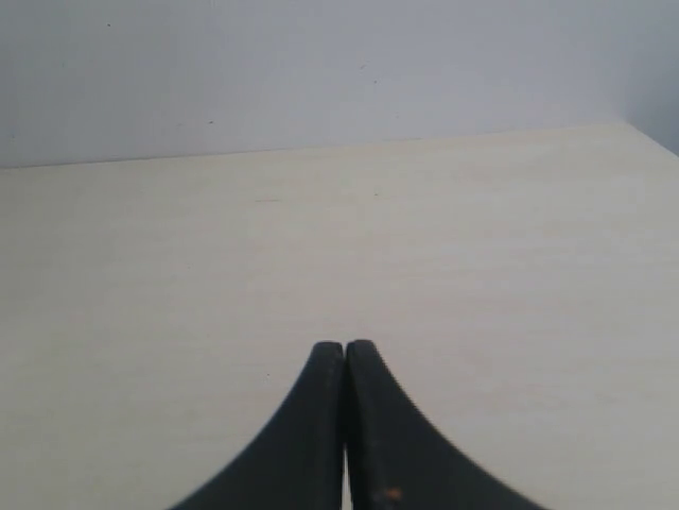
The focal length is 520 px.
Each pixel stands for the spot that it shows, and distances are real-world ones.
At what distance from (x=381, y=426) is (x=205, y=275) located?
39.5cm

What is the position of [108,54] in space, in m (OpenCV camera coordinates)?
(-0.263, -0.206, 0.606)

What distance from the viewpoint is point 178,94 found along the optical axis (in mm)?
636

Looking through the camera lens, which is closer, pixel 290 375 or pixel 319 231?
pixel 290 375

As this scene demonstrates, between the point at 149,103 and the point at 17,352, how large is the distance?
352 mm

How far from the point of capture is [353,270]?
454 mm

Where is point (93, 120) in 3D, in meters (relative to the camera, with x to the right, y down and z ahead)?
(-0.300, -0.140, 0.649)

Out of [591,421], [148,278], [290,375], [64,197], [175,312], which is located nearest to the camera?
[591,421]

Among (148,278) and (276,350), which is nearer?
(276,350)

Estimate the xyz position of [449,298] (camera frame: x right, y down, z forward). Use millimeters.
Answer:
(89, 50, 415)

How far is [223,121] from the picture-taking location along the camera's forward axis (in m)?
0.66

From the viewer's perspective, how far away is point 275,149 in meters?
0.69

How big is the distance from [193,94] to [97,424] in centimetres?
42.3

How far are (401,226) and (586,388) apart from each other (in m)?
0.23

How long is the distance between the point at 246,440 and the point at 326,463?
26.3 cm

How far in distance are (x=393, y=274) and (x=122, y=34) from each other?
0.42 meters

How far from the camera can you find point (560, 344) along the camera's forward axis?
14.41 inches

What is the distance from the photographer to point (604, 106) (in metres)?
0.68

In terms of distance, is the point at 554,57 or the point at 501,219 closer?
the point at 501,219

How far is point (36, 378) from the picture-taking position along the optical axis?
0.36m

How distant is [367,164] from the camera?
0.64 metres

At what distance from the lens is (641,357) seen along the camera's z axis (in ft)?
1.15

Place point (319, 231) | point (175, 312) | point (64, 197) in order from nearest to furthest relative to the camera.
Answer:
1. point (175, 312)
2. point (319, 231)
3. point (64, 197)
